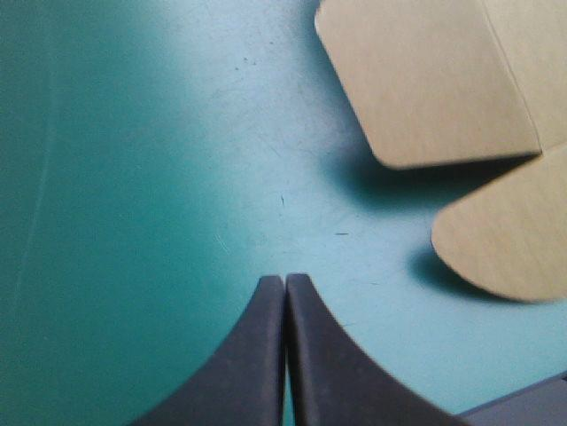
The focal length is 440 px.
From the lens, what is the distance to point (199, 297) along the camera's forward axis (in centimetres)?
29.7

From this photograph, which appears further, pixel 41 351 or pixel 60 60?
pixel 60 60

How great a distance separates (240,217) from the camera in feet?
1.06

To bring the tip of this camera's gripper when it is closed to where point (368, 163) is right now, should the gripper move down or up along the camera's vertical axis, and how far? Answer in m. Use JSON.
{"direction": "up", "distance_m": 0.053}

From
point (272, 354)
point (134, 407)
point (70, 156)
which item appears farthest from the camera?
point (70, 156)

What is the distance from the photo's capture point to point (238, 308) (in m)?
0.29

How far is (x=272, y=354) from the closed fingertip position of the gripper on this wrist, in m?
0.04

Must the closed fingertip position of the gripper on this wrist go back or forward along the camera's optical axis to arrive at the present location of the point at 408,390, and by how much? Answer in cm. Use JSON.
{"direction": "back", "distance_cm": 5.4}

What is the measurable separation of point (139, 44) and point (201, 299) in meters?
0.25

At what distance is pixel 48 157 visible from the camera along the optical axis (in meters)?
0.36

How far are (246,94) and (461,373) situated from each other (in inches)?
10.28

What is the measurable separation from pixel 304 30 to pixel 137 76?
15.7 cm

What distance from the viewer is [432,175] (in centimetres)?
33.0

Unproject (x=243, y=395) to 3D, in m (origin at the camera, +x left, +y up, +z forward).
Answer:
(0.005, -0.030, 0.065)

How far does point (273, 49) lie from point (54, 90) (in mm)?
197

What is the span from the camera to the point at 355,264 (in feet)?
0.99

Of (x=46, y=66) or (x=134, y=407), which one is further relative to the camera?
(x=46, y=66)

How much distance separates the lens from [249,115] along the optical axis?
1.200 feet

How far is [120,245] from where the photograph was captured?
0.32 m

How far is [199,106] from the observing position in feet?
1.23

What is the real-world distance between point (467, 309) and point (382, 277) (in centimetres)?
5.6

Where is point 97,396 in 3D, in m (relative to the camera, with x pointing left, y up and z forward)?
(0.112, -0.126, 0.272)

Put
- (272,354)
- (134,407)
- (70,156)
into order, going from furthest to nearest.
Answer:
(70,156), (134,407), (272,354)

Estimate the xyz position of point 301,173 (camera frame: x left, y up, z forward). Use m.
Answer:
(-0.017, 0.014, 0.338)

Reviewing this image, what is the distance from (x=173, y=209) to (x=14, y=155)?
0.14 m

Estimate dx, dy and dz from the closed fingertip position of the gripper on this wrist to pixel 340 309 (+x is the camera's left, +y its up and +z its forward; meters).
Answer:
(-0.038, -0.046, 0.169)
